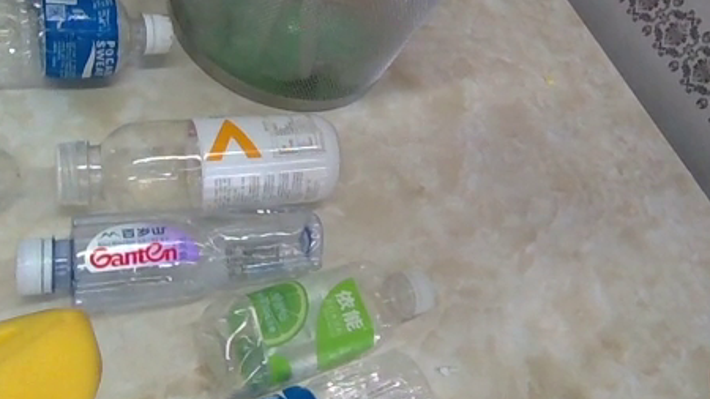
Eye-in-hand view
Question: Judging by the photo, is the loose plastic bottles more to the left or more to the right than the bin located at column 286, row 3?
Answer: left

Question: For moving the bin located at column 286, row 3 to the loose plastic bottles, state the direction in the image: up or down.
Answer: down

